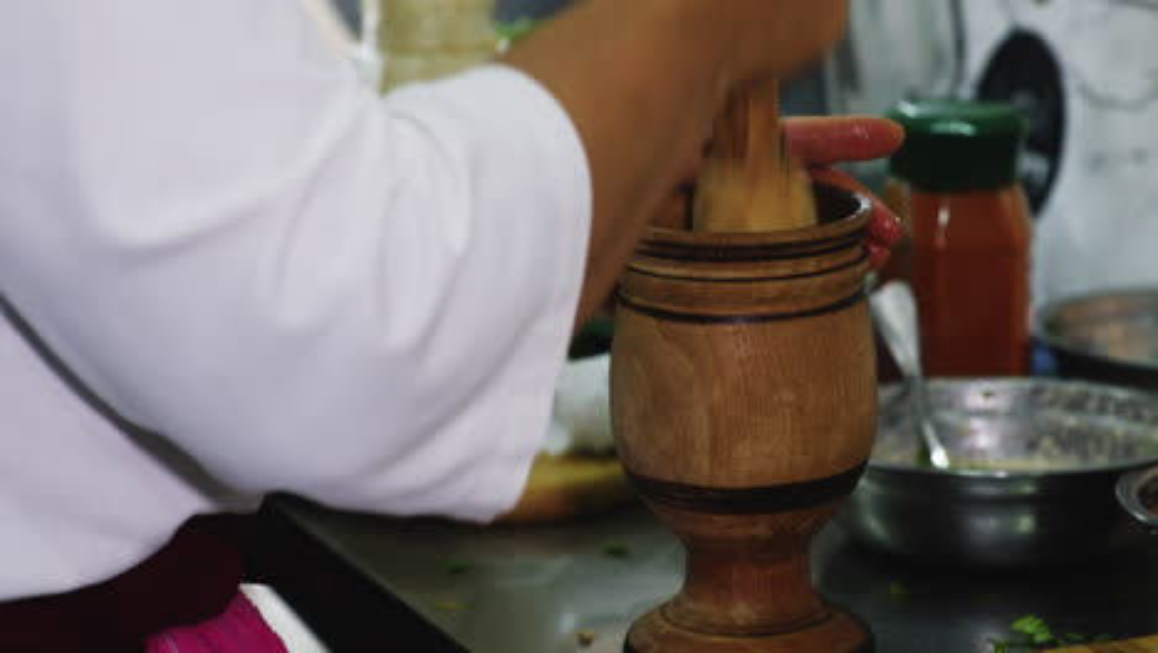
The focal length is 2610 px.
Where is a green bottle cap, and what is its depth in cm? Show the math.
Location: (958, 144)
Opposite edges: (894, 154), (1023, 142)
Span in pixels = √((1023 - 894)² + (154 - 142)²) = 130 px
Physical span ≈ 7.6 cm
Depth = focal length · physical span / span in pixels = 2610 · 7.6 / 130 = 152.6 cm
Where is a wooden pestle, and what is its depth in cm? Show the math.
Location: (753, 171)
Opposite edges: (750, 85), (753, 231)
Span in pixels = √((753 - 750)² + (231 - 85)²) = 146 px
Physical span ≈ 6.2 cm
Depth = focal length · physical span / span in pixels = 2610 · 6.2 / 146 = 110.8 cm
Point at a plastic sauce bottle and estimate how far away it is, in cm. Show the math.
Location: (966, 233)
Opposite edges: (951, 100), (981, 374)
Span in pixels = √((981 - 951)² + (374 - 100)²) = 276 px
Physical span ≈ 16.3 cm
Depth = focal length · physical span / span in pixels = 2610 · 16.3 / 276 = 154.1 cm
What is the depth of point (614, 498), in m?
1.43
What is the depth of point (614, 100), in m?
0.95
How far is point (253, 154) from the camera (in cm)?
88.7
